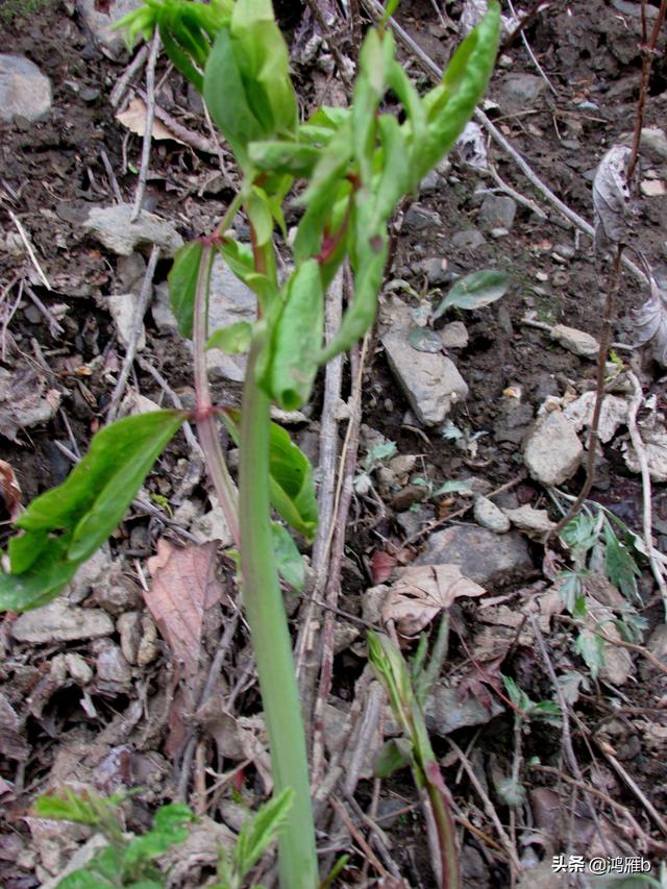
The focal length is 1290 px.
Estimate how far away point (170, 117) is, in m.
0.751
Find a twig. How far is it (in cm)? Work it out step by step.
Position in the image: (598, 396)
Edge pixels: (557, 536), (621, 246)
Size in pixels = √((621 - 557)² + (536 - 246)²) = 297 px
Actual size ≈ 13.2 cm
Distance = focal length · actual size / size in pixels = 1290 · 13.2 / 297 = 57.3 cm
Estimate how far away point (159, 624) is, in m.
0.547
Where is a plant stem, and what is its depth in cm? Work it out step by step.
Position in the image: (205, 401)
Edge pixels: (203, 247), (237, 545)
Size in pixels = √((237 - 203)² + (545 - 247)²) = 300 px
Actual size ≈ 10.2 cm
Distance = focal length · actual size / size in pixels = 1290 · 10.2 / 300 = 43.9 cm
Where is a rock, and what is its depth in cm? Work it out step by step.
Position in the image: (478, 553)
Edge pixels: (426, 546), (532, 560)
Size in pixels = √((532 - 426)² + (560 - 546)²) = 107 px
Actual size ≈ 5.0 cm
Distance = focal length · actual size / size in pixels = 1290 · 5.0 / 107 = 60.3 cm
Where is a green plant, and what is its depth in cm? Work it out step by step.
Position in the image: (416, 735)
Edge pixels: (387, 637), (447, 887)
Size in pixels = √((447 - 387)² + (887 - 637)²) = 257 px
Actual size ≈ 9.6 cm
Distance = focal length · actual size / size in pixels = 1290 · 9.6 / 257 = 48.2 cm
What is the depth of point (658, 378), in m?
0.692
